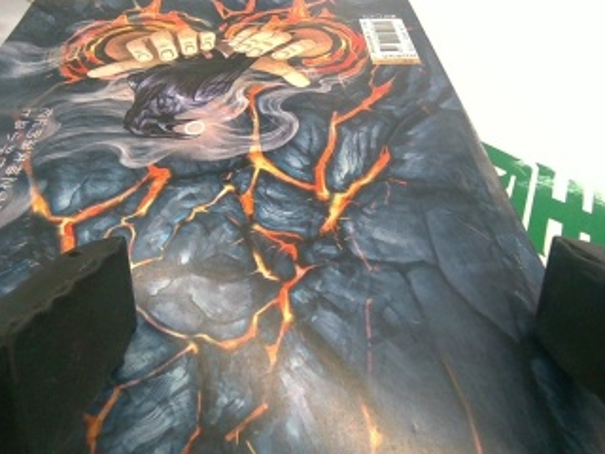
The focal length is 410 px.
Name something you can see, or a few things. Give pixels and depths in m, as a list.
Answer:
- cracked cover (276, 218): 0.114 m

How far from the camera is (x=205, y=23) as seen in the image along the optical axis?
18.4 cm

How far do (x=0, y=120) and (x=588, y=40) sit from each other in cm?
28.6

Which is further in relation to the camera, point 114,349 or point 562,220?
point 562,220

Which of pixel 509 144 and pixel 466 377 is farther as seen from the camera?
pixel 509 144

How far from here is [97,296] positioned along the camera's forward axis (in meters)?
0.07

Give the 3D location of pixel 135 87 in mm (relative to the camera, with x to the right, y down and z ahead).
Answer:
(-63, -52, 152)

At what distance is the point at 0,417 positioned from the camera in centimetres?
5.2

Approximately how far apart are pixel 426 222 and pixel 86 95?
0.13 metres

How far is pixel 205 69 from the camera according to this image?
0.527ft

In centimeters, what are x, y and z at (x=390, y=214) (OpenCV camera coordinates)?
(2.5, -0.3, 11.6)

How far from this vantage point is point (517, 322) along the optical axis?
9.6 cm

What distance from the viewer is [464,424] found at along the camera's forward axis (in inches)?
3.23

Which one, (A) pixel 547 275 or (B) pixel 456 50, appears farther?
(B) pixel 456 50

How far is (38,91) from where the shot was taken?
0.15 meters

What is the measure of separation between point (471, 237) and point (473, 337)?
29mm

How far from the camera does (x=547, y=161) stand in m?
0.14
